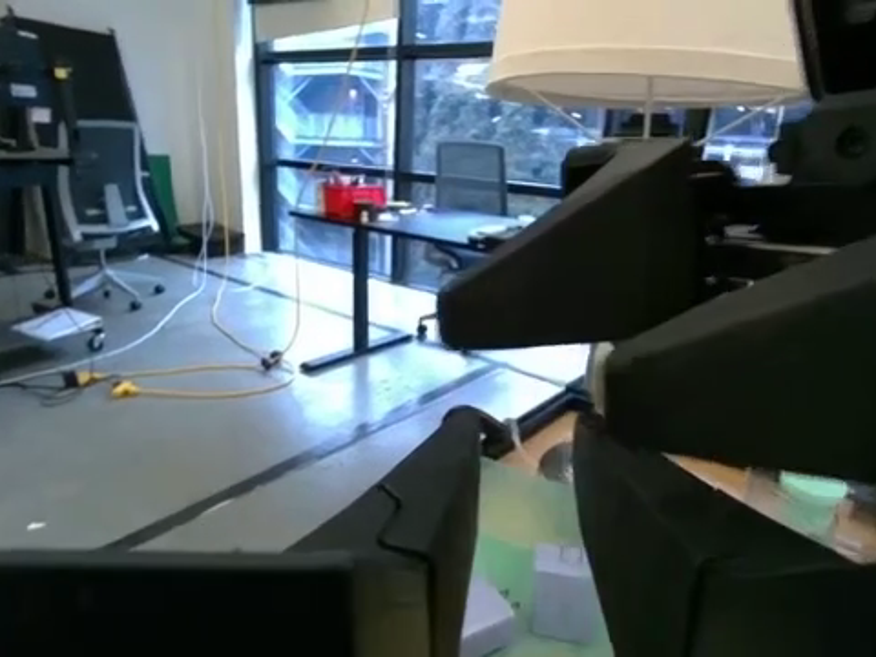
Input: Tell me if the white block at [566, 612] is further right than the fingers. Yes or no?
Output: Yes.
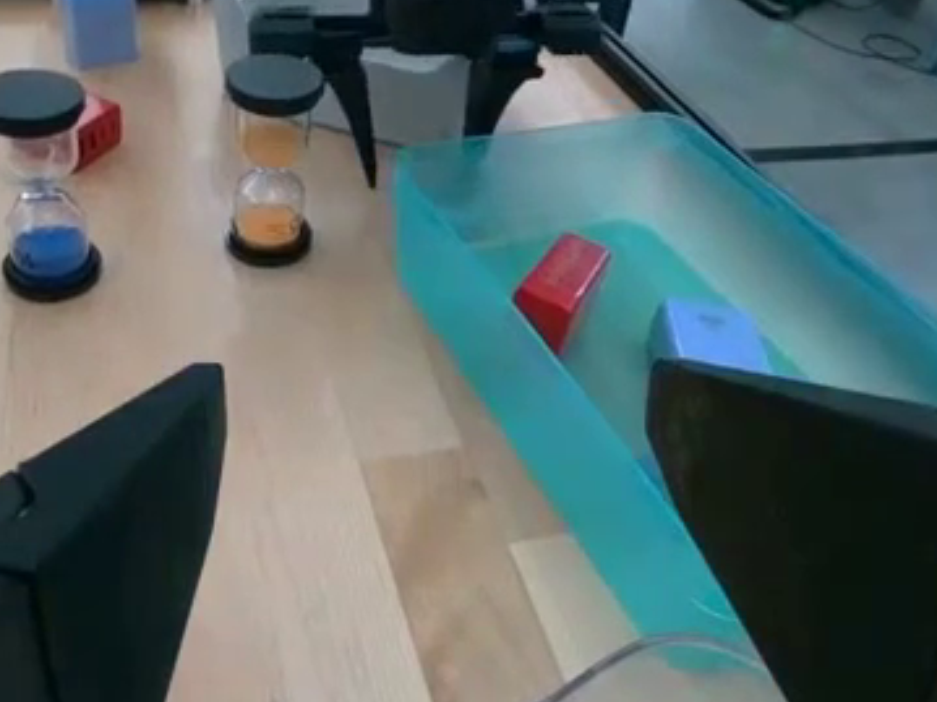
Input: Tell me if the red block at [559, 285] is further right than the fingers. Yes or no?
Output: Yes.
